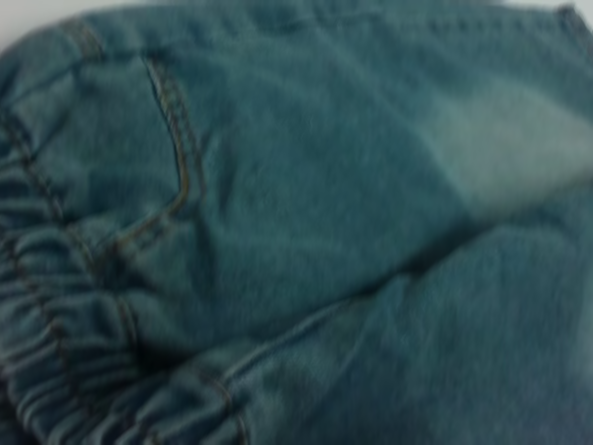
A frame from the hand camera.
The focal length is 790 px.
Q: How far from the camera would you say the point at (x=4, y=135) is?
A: 24.5 cm.
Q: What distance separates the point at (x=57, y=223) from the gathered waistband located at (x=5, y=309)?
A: 3.8 cm.
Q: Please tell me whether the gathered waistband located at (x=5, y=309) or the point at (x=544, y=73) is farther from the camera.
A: The point at (x=544, y=73).
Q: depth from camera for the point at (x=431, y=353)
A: 29.8 cm.
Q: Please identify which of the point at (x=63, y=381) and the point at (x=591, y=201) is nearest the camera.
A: The point at (x=63, y=381).
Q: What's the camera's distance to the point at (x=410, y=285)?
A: 30.9 cm.
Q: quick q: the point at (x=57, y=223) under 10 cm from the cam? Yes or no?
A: No.
